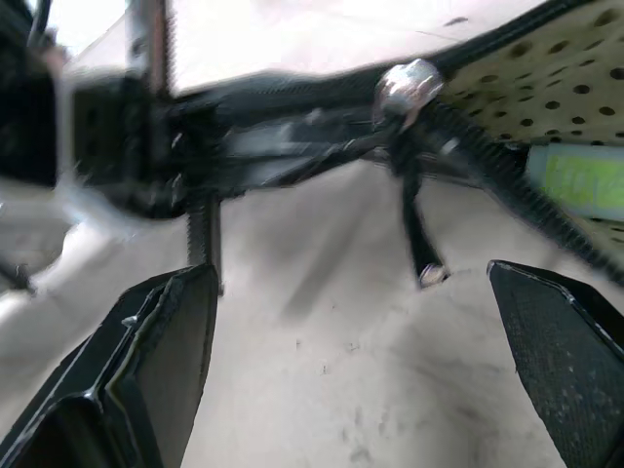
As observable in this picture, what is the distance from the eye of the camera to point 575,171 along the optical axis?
124mm

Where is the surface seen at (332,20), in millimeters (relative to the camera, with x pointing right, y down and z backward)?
(19, -165, -290)

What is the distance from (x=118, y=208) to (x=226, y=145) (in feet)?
0.148

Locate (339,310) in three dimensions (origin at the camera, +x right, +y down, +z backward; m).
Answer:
(0.014, 0.034, -0.173)

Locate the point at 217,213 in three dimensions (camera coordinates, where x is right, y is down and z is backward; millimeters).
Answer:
(-34, -9, -143)

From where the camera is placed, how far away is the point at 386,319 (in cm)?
16.3

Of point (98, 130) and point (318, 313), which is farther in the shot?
point (318, 313)

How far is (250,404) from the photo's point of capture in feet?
0.548

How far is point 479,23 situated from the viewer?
23.2cm

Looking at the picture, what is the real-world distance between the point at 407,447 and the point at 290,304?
7.8 centimetres

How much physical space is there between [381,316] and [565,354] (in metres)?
0.095

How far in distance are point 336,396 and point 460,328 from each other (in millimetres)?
56

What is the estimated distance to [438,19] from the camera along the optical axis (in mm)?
248

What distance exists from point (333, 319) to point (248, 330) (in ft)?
0.144

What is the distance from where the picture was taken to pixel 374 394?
150 millimetres

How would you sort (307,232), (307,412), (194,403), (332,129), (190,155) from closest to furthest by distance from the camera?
(194,403) < (332,129) < (190,155) < (307,412) < (307,232)

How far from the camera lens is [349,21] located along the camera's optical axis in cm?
28.1

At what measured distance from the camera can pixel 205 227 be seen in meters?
0.138

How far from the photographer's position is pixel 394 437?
0.459 ft

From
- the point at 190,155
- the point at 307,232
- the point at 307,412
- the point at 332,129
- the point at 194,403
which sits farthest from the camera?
the point at 307,232

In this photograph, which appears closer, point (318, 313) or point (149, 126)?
point (149, 126)

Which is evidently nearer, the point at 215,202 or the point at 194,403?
the point at 194,403

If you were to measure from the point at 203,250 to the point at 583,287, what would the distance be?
112 millimetres
